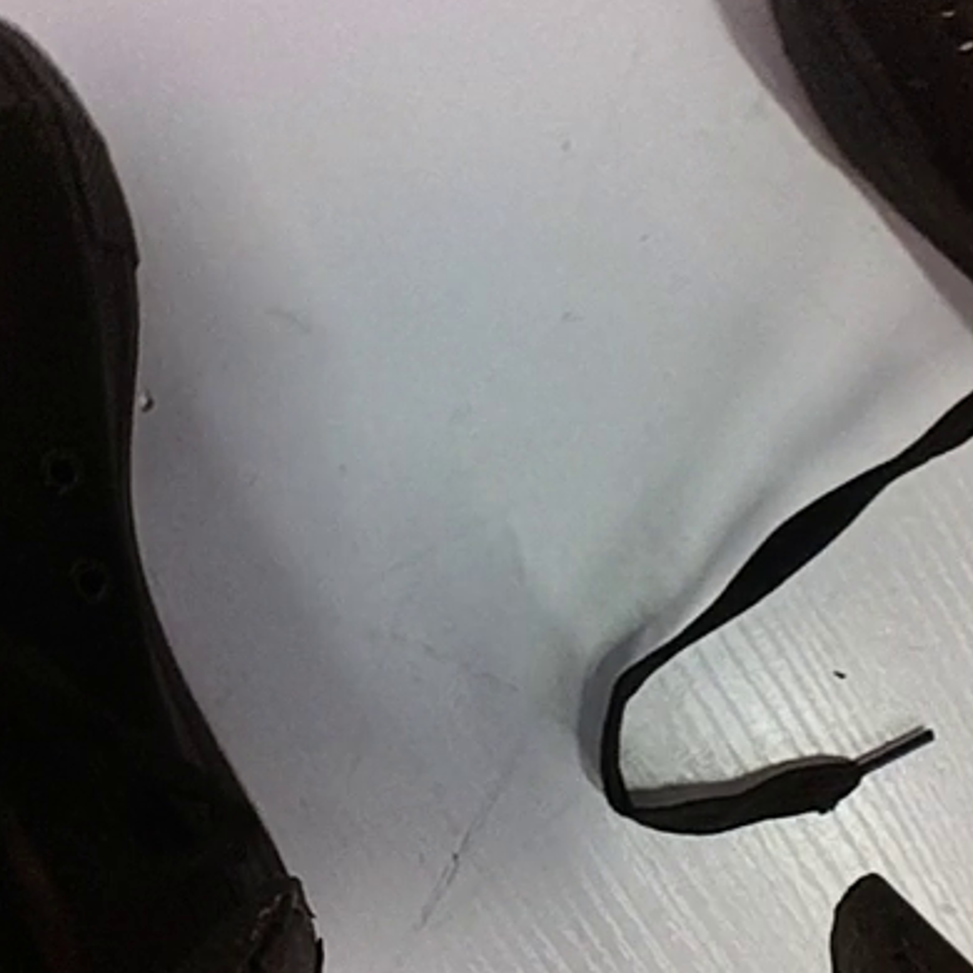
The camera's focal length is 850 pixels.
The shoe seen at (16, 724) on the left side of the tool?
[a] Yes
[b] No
a
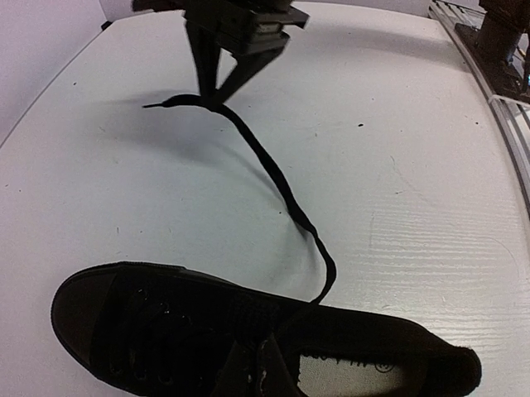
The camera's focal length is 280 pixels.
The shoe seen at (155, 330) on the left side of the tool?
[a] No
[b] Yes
b
